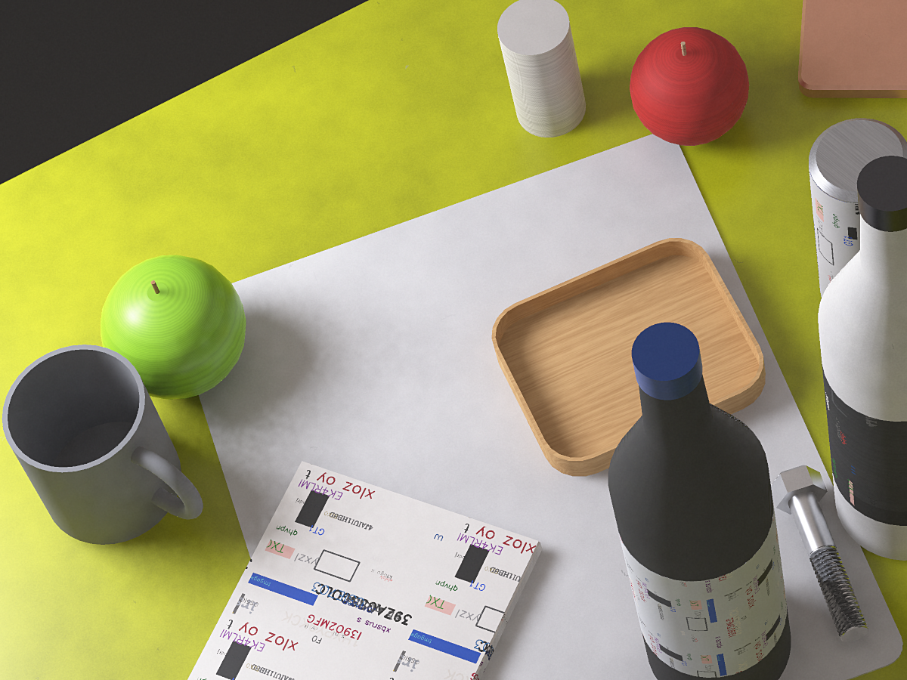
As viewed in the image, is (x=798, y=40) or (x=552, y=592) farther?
(x=798, y=40)

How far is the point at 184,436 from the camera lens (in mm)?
1679

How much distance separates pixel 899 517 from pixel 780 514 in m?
0.086

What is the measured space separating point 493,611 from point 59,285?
35.0 centimetres

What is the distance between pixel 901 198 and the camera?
1328mm

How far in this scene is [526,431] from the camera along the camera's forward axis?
5.396 feet

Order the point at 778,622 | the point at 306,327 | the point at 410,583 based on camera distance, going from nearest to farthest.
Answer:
the point at 778,622 → the point at 410,583 → the point at 306,327

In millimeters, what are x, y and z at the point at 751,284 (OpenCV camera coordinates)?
(168, -31, 1673)

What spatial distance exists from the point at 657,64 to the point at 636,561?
0.370 m

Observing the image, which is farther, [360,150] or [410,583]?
[360,150]

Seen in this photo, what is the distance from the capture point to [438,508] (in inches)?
63.69

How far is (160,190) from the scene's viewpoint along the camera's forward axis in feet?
5.807

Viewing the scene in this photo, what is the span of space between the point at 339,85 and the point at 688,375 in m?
0.544

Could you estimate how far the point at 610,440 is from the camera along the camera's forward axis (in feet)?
5.347

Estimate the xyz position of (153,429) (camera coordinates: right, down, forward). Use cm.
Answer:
(-16.3, 4.8, 160.9)

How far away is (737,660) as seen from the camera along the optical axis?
4.905ft

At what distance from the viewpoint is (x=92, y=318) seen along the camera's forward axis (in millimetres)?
1730
